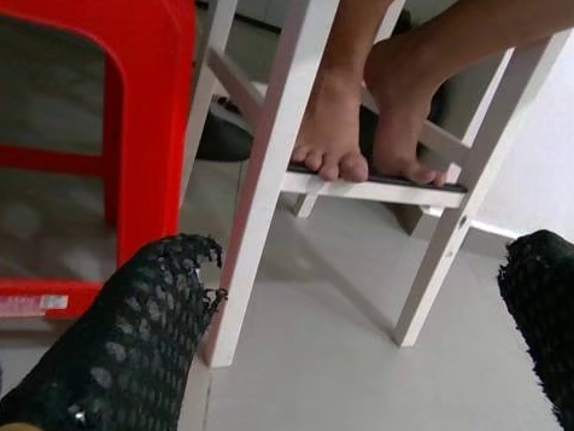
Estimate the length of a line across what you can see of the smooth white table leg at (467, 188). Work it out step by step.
Physical size ≈ 49.2 cm
Endpoints: (394, 337), (541, 42)
Apparent size = sqrt((541 - 394)^2 + (337 - 42)^2) = 330 px
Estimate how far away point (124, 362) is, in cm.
6.3
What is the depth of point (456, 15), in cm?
60.0
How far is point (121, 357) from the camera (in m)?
0.063
